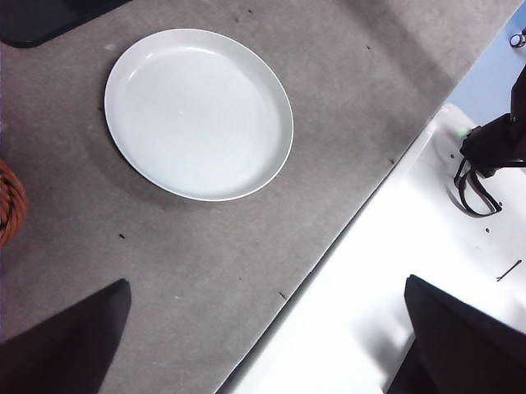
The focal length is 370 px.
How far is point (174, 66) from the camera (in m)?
0.386
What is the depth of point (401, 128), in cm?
48.4
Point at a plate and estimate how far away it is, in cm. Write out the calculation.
Pixel: (198, 112)
Opposite edges: (105, 115), (292, 115)
Size in the image = 292 - 105 = 187 px
Actual size ≈ 18.9 cm
Depth = focal length × actual size / size in the image = 370 × 18.9 / 187 = 37.4 cm
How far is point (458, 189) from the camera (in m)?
0.487
